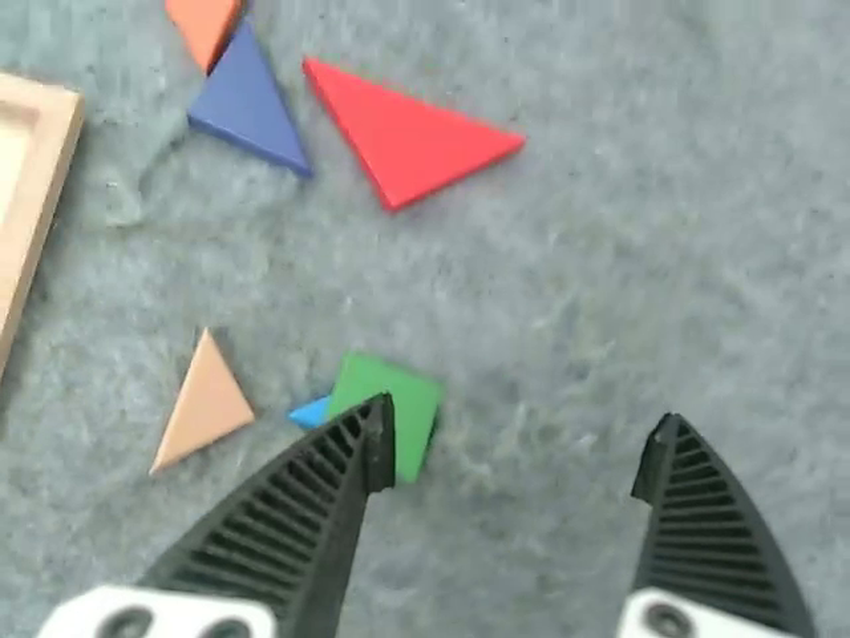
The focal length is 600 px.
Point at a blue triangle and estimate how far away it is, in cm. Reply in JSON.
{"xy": [241, 106], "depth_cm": 21.9}
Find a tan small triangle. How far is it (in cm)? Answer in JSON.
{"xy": [210, 408], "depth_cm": 19.1}
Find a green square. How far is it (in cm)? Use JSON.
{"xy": [367, 375], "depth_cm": 20.0}
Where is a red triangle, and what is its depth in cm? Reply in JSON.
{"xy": [415, 146], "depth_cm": 23.7}
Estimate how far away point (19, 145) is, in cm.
20.1
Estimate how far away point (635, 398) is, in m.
0.24
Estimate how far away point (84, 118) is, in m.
0.21
